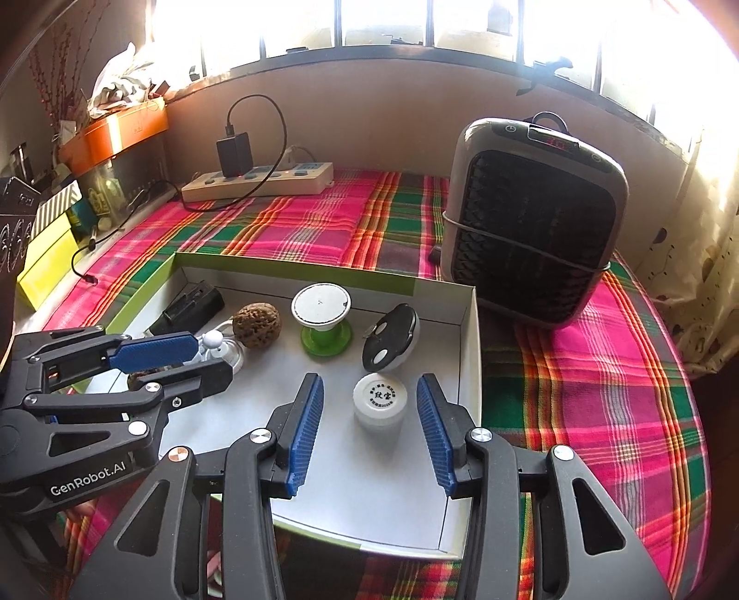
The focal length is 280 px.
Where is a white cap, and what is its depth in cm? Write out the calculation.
Location: (381, 396)
Endpoints: (354, 402), (406, 402)
Size in the image = 406 - 354 = 52 px
Real size ≈ 2.5 cm
Depth = focal length × real size / size in the image = 280 × 2.5 / 52 = 13.5 cm
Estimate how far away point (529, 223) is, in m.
0.139
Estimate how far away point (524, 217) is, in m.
0.139
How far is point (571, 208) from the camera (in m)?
0.120
